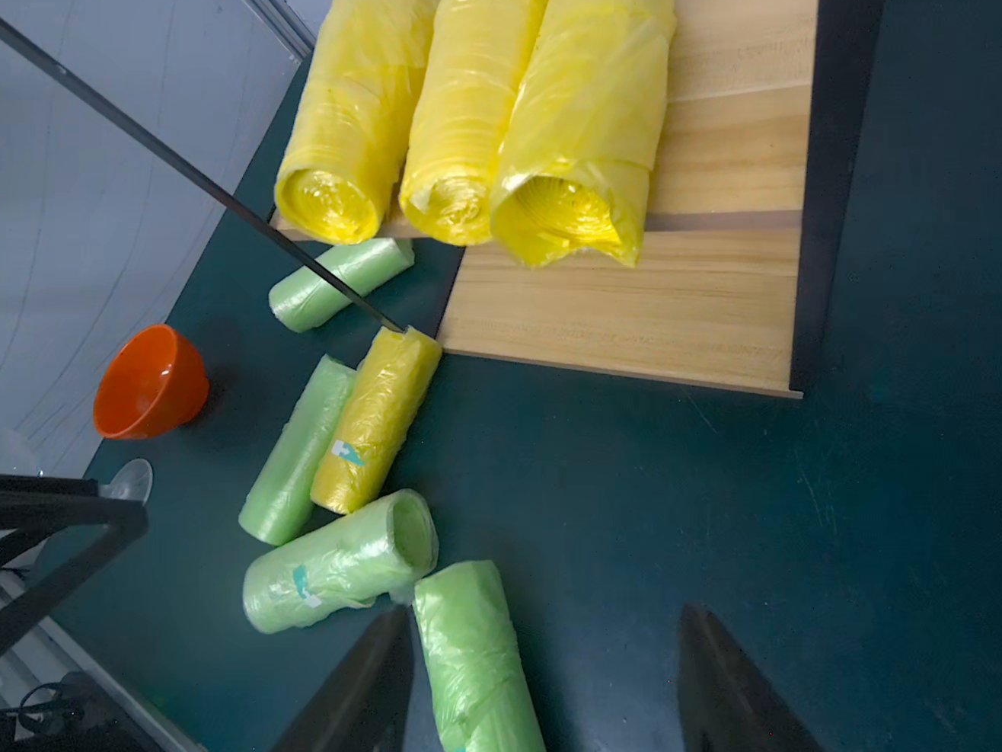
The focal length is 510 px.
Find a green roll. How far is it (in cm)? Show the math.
Location: (473, 680)
Edge pixels: (433, 704), (528, 687)
Span in pixels = sqrt((528 - 433)^2 + (704 - 687)^2) = 97 px
Physical span: about 5.2 cm
Depth = focal length * physical span / span in pixels = 510 * 5.2 / 97 = 27.3 cm
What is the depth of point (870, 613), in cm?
26.3
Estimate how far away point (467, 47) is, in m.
0.204
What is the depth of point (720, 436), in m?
0.327
